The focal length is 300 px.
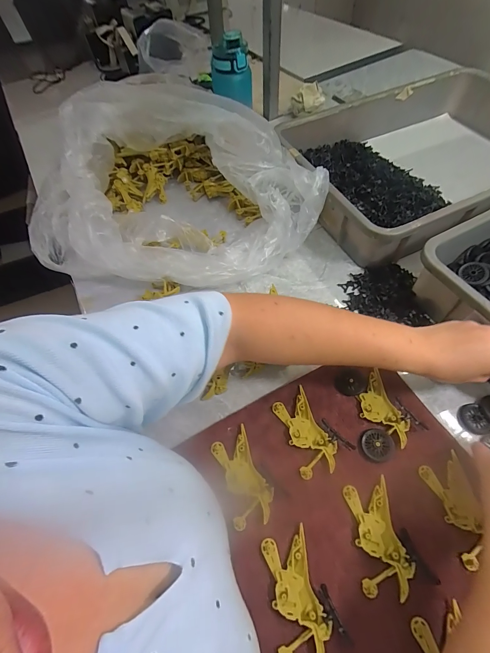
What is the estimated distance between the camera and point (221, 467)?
0.38m

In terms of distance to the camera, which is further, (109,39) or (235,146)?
(109,39)

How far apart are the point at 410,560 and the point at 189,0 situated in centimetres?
222.8

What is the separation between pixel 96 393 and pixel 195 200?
0.56 metres

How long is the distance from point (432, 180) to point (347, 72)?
0.63 meters

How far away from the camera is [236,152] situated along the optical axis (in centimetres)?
55.0

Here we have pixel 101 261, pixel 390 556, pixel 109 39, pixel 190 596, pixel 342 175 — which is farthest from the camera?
pixel 109 39

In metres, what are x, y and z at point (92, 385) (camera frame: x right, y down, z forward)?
(-0.113, 0.044, 0.225)

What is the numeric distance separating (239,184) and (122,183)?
29.0 cm

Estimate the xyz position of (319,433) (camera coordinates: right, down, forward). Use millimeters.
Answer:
(94, 136, 385)

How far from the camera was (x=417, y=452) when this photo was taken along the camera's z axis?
371 mm

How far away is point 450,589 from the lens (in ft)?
0.98

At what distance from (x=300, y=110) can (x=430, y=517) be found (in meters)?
0.88

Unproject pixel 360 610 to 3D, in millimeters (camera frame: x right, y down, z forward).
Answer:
(113, 278, 298)

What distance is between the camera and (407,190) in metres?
0.59

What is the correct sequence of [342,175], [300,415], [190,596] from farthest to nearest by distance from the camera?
[342,175]
[300,415]
[190,596]

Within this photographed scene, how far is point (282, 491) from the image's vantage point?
1.167ft

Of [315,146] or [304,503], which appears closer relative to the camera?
[304,503]

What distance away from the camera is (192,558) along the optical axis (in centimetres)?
24.4

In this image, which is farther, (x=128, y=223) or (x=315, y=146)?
(x=315, y=146)

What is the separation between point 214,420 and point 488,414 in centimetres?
35.6

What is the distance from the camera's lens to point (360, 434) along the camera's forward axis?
38.6 cm

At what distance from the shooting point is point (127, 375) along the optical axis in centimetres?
24.5
